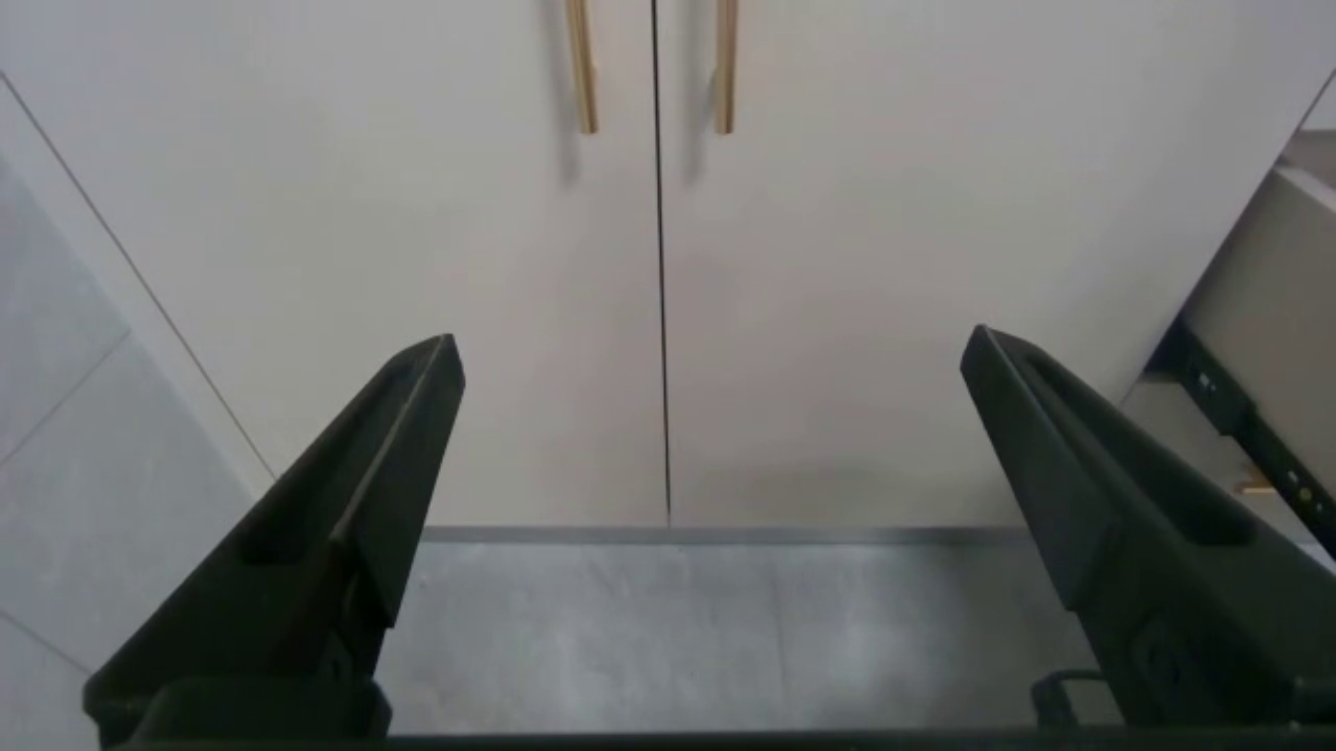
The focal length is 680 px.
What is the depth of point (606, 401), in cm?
51.1
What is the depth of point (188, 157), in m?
0.380
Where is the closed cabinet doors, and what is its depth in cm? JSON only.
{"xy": [836, 272], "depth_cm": 43.7}
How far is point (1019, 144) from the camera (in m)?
0.382
